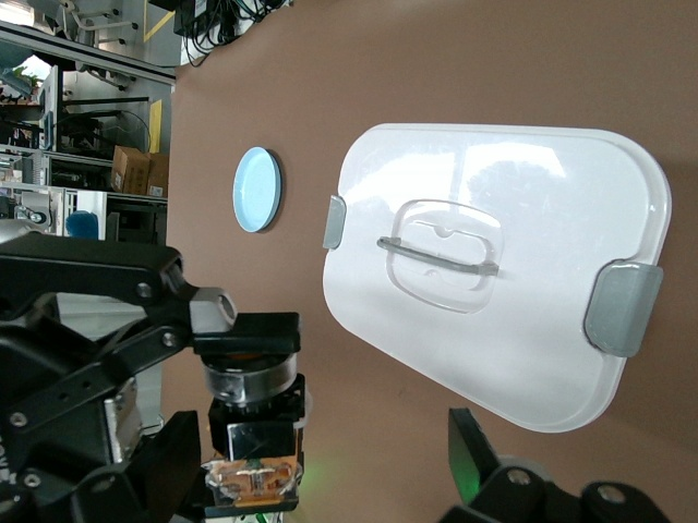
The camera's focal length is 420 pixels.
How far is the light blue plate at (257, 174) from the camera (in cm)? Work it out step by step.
Actual size: about 18.7 cm
Edges: (256, 147), (256, 231)
Apparent size = 231 - 147 = 84 px
Distance from the camera = focal length * actual size / apparent size = 420 * 18.7 / 84 = 93.5 cm
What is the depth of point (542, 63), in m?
0.479
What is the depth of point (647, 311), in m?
0.283
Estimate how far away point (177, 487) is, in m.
0.131
